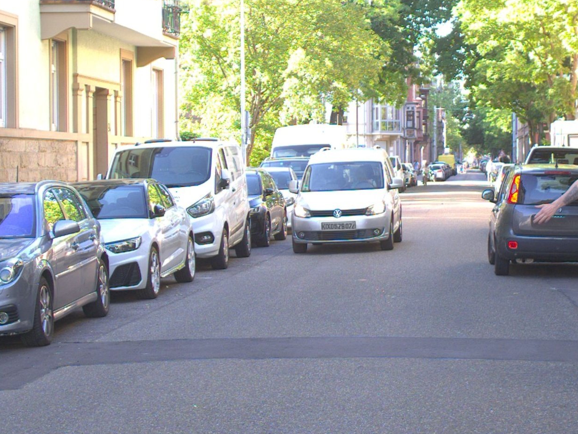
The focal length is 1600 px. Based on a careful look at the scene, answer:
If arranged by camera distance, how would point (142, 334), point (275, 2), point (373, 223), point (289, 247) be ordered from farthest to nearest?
1. point (275, 2)
2. point (289, 247)
3. point (373, 223)
4. point (142, 334)

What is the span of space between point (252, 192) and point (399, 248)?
3.49 metres

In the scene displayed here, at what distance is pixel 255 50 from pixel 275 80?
6270 millimetres

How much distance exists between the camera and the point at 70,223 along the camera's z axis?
14478 mm

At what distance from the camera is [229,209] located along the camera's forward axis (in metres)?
23.8

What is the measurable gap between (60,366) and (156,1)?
76.8ft

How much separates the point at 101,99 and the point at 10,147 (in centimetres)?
656

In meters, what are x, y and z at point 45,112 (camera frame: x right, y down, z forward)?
(-4.58, -1.95, 30.00)

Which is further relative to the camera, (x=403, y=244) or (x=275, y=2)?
(x=275, y=2)

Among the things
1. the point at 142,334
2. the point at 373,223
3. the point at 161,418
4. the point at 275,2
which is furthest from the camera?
the point at 275,2

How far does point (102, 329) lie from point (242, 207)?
9379mm

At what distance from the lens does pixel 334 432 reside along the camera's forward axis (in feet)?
29.8

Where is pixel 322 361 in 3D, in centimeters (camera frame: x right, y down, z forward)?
(25, 110, 1219)

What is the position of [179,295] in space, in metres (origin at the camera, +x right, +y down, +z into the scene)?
(-1.32, 0.93, 19.19)

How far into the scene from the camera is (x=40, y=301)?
43.4 ft

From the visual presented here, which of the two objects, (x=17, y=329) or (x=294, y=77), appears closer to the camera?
(x=17, y=329)

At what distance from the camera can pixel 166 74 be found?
135 ft

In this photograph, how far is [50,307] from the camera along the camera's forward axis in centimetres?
1346

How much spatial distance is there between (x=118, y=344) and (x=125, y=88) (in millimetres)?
22675

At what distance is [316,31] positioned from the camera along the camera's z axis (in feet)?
198

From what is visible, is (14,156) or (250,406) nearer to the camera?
(250,406)

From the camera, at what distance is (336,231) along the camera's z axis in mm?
27639

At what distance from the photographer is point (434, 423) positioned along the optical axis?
9393mm
